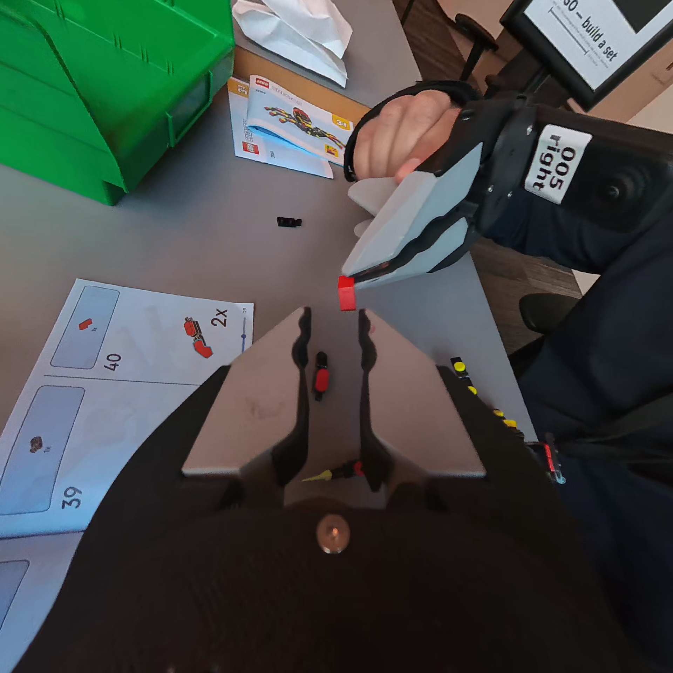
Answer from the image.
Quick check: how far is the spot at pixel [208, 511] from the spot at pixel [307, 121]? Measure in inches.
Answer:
The 3D distance between the spot at pixel [208, 511] and the spot at pixel [307, 121] comes to 16.0 inches.
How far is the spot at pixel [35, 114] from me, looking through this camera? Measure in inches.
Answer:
The distance between the lens and the spot at pixel [35, 114] is 5.7 inches.
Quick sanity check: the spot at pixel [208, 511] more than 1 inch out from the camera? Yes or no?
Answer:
yes
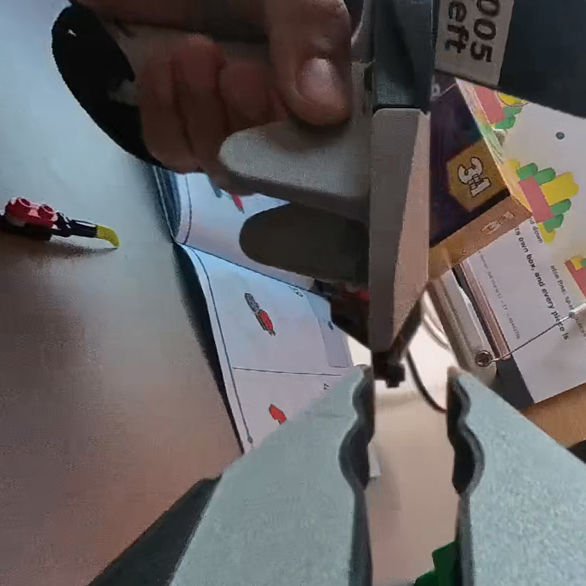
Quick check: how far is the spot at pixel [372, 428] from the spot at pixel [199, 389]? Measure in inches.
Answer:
The 3D distance between the spot at pixel [372, 428] and the spot at pixel [199, 389] comes to 6.0 inches.
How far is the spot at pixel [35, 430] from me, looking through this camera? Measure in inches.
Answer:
The distance between the lens and the spot at pixel [35, 430] is 7.7 inches.
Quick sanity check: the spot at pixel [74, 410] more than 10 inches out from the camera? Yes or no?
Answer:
no
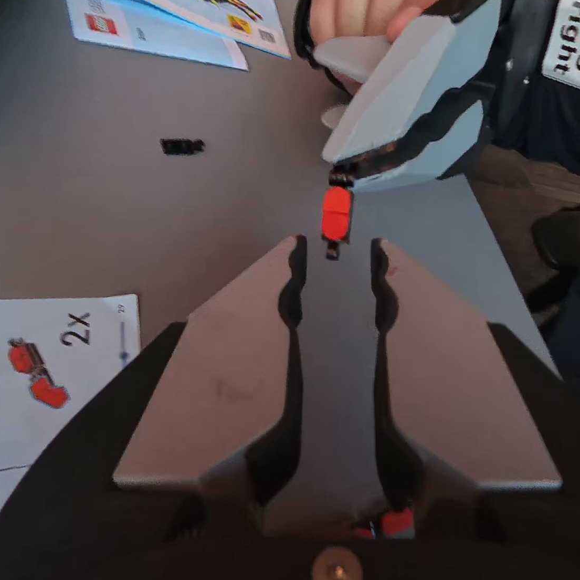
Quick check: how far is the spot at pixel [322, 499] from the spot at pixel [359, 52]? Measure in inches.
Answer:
The 3D distance between the spot at pixel [322, 499] and the spot at pixel [359, 52] comes to 7.2 inches.
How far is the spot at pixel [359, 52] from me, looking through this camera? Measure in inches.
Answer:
The distance between the lens and the spot at pixel [359, 52] is 6.2 inches.
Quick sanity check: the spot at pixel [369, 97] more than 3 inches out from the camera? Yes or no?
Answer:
yes
